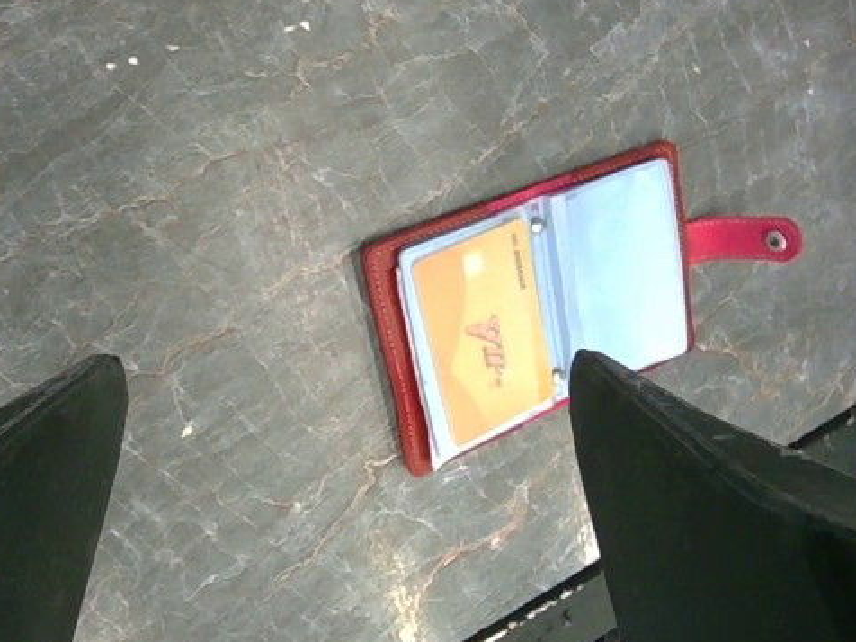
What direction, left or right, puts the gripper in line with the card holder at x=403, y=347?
Right

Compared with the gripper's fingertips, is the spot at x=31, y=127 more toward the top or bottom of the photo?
Top

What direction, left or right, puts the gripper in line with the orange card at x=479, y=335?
Right

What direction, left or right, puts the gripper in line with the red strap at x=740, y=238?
Right

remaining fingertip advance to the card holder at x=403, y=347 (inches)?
3.6 inches

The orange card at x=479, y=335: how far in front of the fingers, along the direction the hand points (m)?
0.100 meters

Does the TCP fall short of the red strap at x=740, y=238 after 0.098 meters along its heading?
Yes

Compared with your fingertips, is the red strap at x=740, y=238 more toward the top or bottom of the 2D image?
Top

